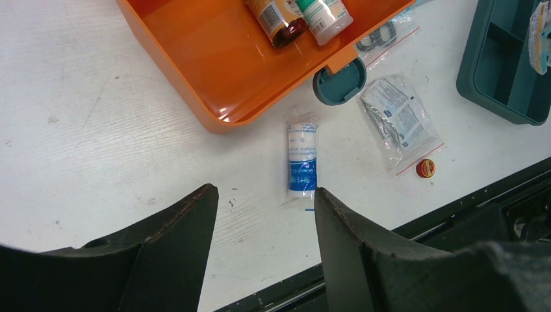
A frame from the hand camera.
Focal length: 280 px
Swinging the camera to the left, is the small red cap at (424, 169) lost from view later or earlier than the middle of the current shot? earlier
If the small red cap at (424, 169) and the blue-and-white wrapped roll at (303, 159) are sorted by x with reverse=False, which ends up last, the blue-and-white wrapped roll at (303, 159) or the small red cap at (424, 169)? the small red cap
